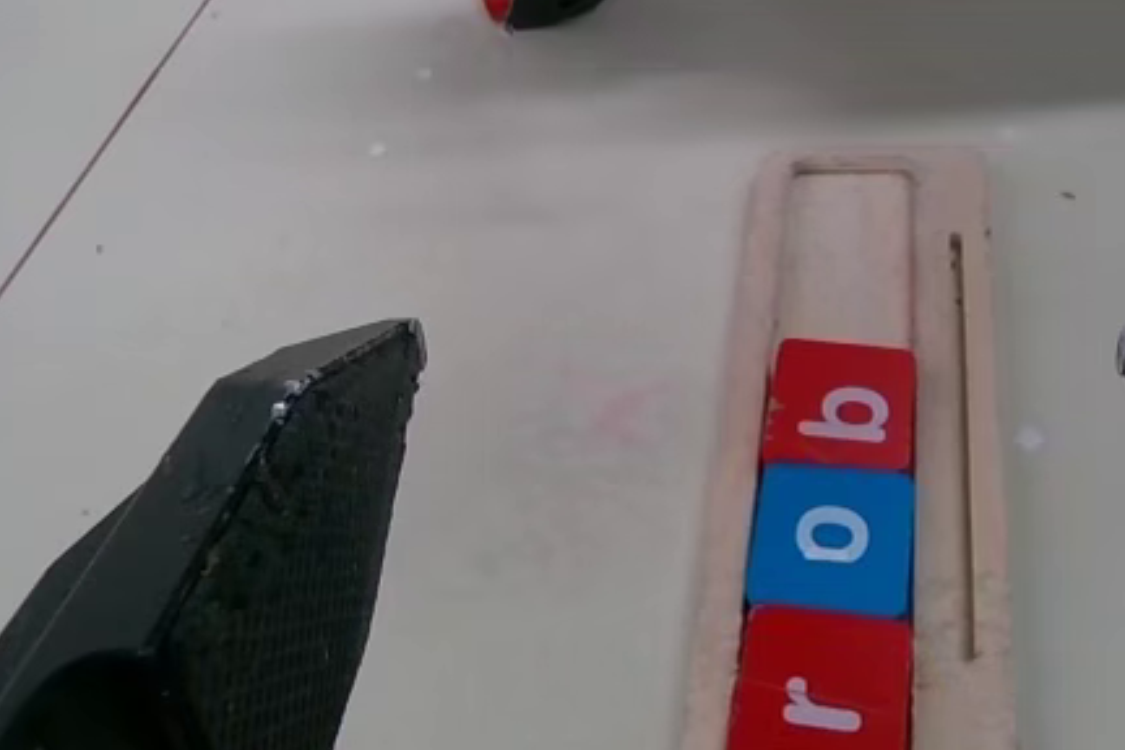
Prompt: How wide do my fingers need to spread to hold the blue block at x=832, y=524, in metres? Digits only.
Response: 0.031

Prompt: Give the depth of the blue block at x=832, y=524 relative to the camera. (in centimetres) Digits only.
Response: 20.3

